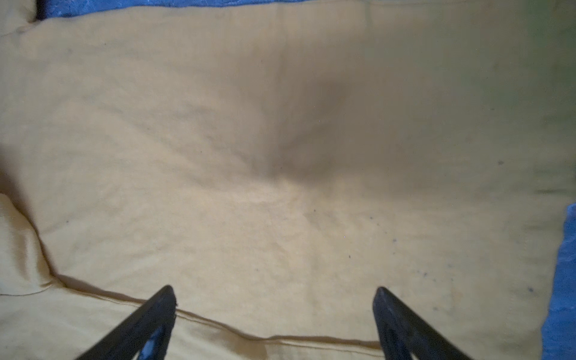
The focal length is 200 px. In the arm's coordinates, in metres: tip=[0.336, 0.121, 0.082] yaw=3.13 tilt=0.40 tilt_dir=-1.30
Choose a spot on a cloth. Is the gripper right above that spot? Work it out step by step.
Cloth: pixel (277, 158)
Going straight down, the gripper lands at: (291, 238)
Gap right in the image ≈ -0.012 m
Gap up in the image ≈ 0.061 m
Image right, in the arm's axes = (cos(yaw), sin(yaw)) = (cos(3.13), sin(3.13)) = (-1.000, 0.012)
Image up, in the arm's axes = (-sin(yaw), cos(yaw)) = (-0.012, -1.000)
Move = gap right × image right + gap up × image up = -0.012 × (-1.000, 0.012) + 0.061 × (-0.012, -1.000) = (0.011, -0.061) m
New position = tip + move = (0.336, 0.121) + (0.011, -0.061) = (0.347, 0.060) m
Distance to move = √(0.011² + (-0.061)²) = 0.062 m
Lined up (within 0.02 m)? 0.062 ≥ 0.02, so no
